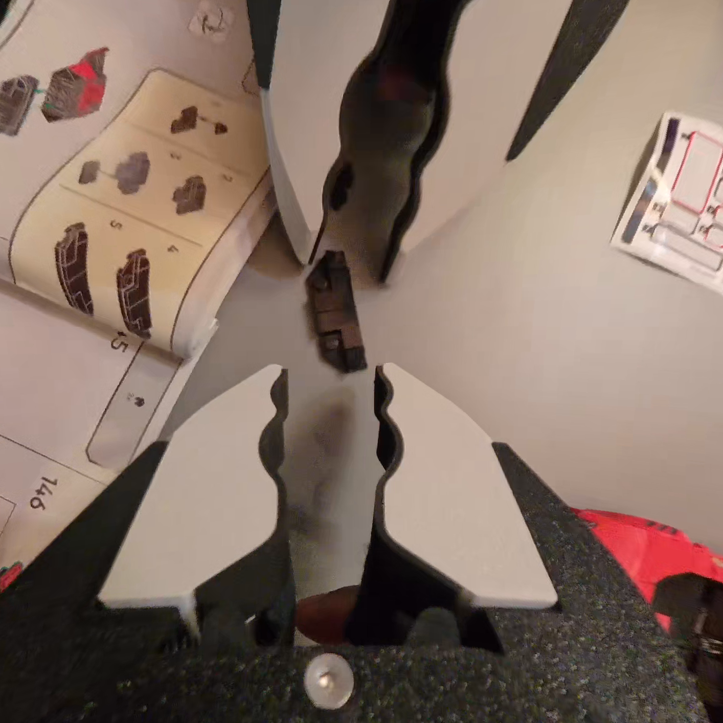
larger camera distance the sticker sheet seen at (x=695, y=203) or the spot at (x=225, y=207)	The sticker sheet seen at (x=695, y=203)
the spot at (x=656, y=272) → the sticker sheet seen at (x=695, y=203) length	3 cm
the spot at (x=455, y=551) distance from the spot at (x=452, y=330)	11 cm
